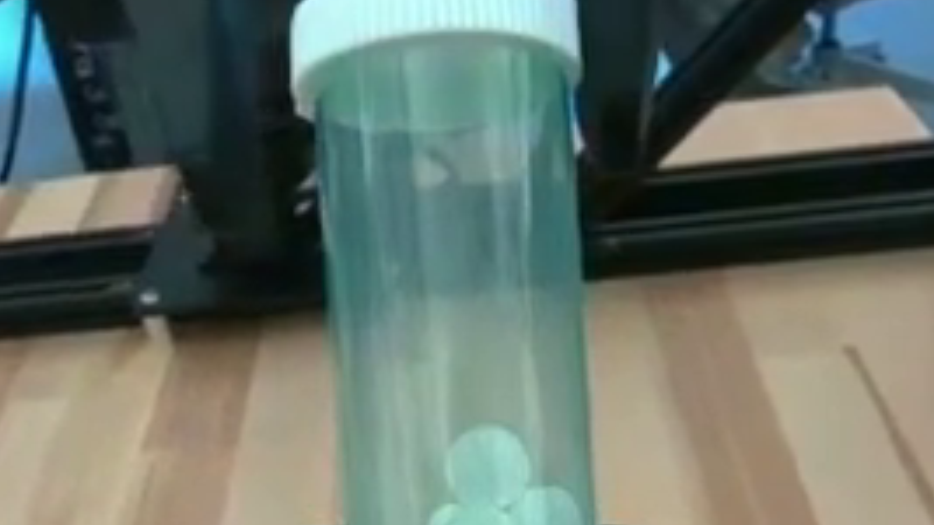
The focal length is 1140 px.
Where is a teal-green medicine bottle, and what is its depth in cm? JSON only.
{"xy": [439, 68], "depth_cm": 10.1}
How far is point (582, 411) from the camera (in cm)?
10.3
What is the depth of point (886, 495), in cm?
40.9
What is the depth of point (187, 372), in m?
0.537
